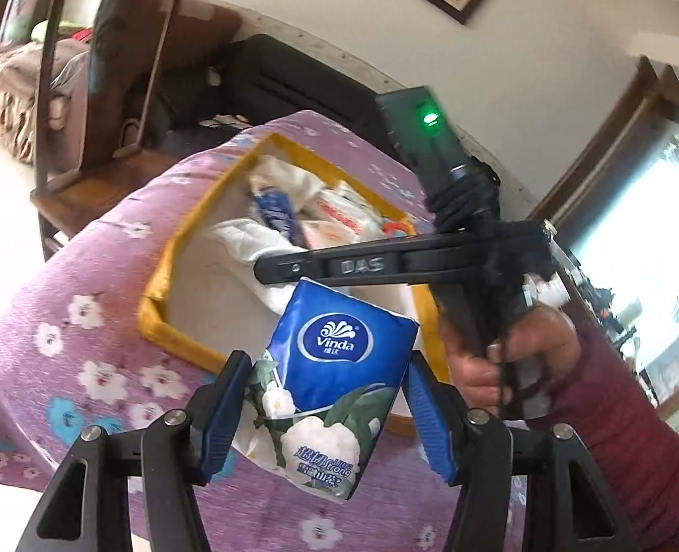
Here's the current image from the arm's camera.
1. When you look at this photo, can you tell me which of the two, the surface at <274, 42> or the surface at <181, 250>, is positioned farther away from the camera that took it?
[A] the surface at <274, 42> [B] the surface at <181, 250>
[A]
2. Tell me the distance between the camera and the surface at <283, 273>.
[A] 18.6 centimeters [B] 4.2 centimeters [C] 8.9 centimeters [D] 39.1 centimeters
[A]
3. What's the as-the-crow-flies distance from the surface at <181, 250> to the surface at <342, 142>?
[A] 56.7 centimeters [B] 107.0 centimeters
[A]
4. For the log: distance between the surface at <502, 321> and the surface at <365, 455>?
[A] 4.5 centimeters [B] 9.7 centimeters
[B]
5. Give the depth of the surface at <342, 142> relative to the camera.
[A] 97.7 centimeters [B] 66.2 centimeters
[B]
